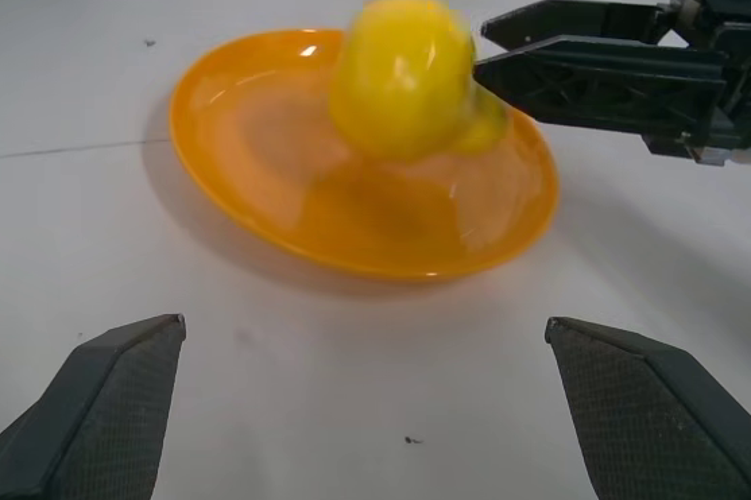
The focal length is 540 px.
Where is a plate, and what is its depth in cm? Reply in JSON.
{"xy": [255, 135], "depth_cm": 27.1}
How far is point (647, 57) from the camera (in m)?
0.17
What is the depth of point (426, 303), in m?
0.23
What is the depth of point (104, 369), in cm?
7.1
